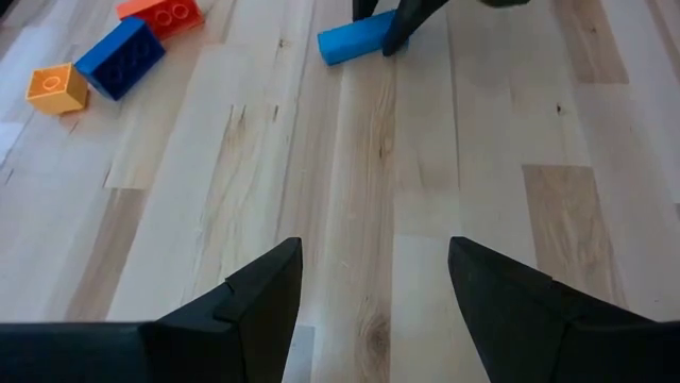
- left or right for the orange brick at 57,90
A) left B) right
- A
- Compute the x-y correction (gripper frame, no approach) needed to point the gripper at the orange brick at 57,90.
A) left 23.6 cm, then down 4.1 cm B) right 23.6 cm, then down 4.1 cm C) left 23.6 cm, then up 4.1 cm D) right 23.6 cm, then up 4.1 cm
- C
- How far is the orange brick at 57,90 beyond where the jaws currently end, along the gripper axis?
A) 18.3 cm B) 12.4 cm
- A
